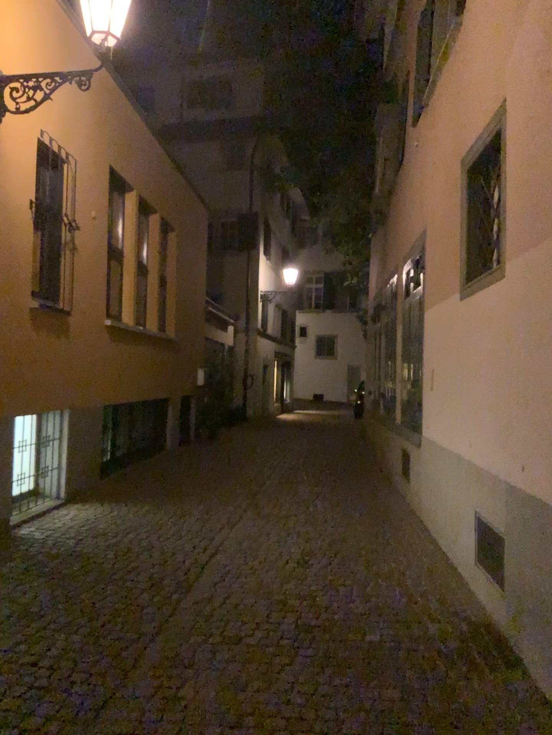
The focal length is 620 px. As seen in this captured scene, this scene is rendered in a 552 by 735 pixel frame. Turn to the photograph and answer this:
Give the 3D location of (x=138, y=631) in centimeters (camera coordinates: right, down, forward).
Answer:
(-79, 157, 356)

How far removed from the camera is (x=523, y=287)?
10.9 feet

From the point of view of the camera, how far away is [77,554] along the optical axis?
4.81 meters

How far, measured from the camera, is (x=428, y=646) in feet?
11.1

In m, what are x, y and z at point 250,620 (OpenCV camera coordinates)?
(-0.15, 1.59, 3.75)

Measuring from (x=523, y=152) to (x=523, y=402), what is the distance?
1.39 meters

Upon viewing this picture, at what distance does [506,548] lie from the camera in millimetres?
3547

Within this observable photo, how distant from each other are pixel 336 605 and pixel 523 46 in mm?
3511

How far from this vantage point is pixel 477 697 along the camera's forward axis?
2863 mm

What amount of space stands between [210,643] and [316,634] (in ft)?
2.01

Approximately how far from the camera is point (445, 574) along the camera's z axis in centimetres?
458

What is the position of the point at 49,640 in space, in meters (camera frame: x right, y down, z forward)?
(-1.24, 1.55, 3.39)

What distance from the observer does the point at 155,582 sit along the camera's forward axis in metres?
4.34

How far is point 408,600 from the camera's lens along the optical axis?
4066 mm

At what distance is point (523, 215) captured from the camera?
134 inches
